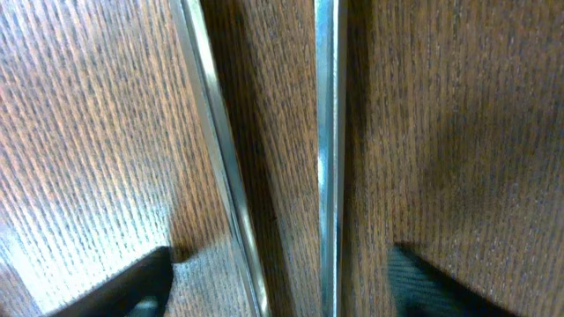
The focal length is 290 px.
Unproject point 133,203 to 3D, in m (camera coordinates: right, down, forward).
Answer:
(-0.048, 0.014, 0.092)

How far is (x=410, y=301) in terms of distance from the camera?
8.1 centimetres

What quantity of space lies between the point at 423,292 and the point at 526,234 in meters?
0.05

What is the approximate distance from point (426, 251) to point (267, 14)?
3.54 inches

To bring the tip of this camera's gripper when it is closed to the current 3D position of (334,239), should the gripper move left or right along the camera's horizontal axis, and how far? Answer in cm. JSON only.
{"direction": "right", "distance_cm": 1.8}

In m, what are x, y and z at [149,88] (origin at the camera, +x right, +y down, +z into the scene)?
(-0.037, -0.020, 0.079)

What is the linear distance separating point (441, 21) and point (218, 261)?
0.10 meters

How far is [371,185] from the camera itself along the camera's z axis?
0.291 ft

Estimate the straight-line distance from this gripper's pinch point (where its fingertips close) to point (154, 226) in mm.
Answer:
43

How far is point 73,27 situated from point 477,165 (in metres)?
0.12

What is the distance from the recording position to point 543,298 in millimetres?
104

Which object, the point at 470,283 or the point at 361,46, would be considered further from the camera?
the point at 470,283

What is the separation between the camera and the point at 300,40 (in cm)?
7.4

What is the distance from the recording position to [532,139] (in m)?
0.08

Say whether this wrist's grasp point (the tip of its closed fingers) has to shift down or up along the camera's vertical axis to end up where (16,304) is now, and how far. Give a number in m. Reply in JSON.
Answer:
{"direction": "down", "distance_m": 0.022}

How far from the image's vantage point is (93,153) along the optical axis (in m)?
0.09

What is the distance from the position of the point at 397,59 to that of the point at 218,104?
0.05m

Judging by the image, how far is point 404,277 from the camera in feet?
0.27

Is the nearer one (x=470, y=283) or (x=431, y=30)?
(x=431, y=30)

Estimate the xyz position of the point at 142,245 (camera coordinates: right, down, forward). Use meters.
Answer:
(-0.049, 0.030, 0.098)

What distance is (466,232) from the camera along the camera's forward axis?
9.5 centimetres

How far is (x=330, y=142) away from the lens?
0.273ft

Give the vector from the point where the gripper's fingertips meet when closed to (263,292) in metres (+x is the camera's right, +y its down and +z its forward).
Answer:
(-0.006, 0.015, 0.009)
